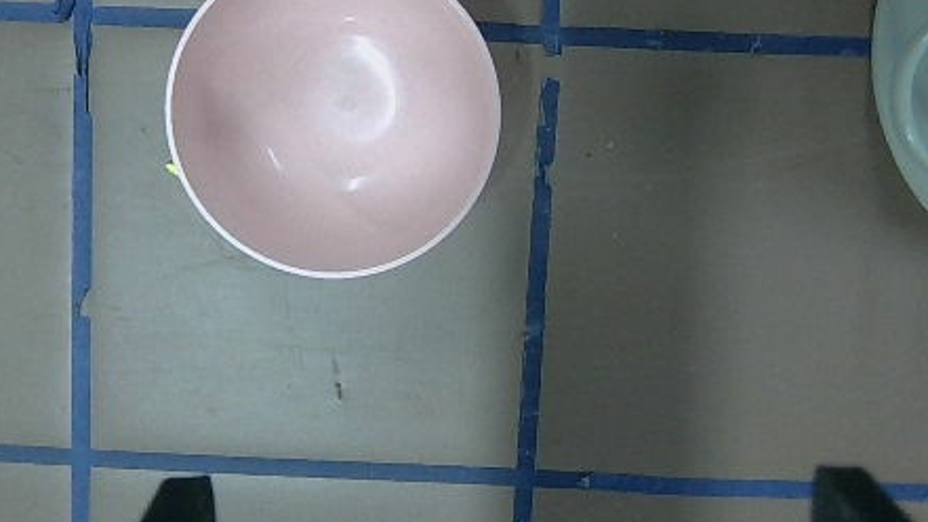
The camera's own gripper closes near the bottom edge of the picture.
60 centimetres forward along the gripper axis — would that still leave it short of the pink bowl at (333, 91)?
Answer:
no
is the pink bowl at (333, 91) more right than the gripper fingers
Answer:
no
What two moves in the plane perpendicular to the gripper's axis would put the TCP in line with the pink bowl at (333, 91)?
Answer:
6.2 centimetres left / 5.1 centimetres up
